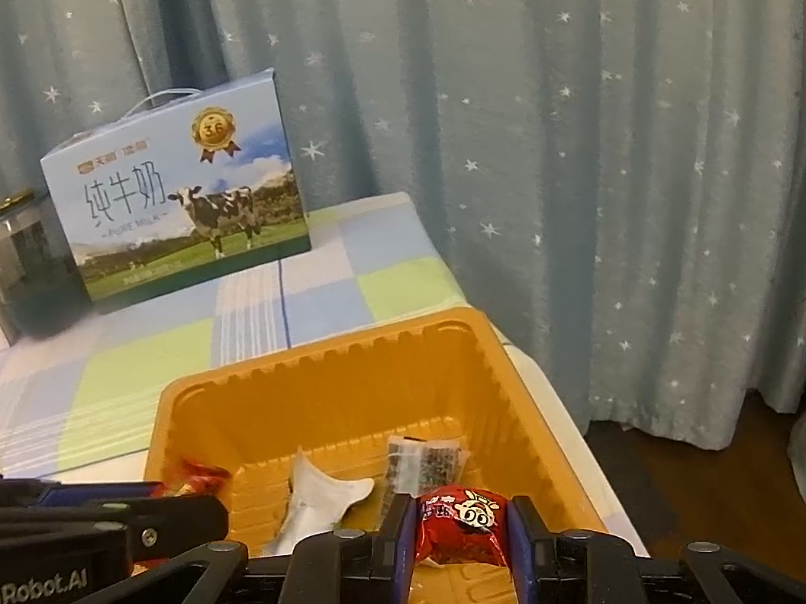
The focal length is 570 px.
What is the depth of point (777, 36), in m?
0.727
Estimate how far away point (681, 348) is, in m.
1.170
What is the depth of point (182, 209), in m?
0.553
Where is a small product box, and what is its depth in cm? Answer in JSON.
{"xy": [180, 194], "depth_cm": 54.3}
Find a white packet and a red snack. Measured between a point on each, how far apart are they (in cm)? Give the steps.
White packet: pixel (320, 500), depth ≈ 31.1 cm
Red snack: pixel (460, 521), depth ≈ 13.5 cm
Difference in the image plane ≈ 8.7 cm
Depth difference = 31.1 - 13.5 = 17.6 cm
Distance = √(difference in the image plane² + depth difference²) = √(8.7² + 17.6²) = 19.6 cm
